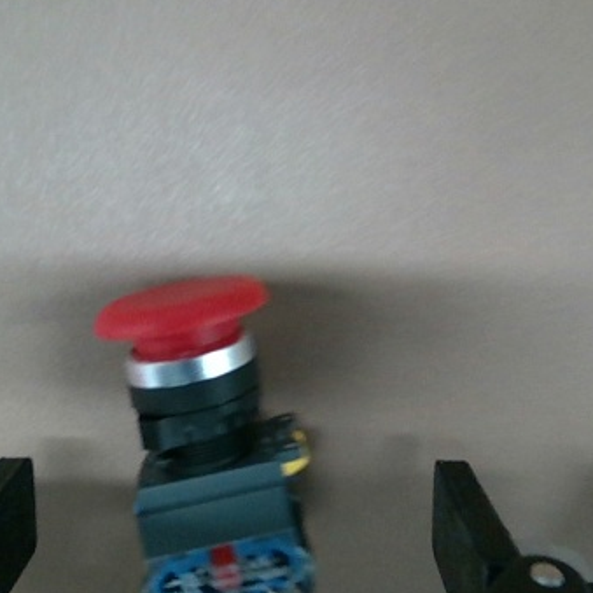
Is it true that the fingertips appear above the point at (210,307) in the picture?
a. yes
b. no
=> b. no
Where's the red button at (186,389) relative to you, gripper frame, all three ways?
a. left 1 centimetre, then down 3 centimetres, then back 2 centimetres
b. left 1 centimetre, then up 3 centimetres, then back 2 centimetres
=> b. left 1 centimetre, then up 3 centimetres, then back 2 centimetres
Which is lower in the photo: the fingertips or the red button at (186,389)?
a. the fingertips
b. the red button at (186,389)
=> a. the fingertips
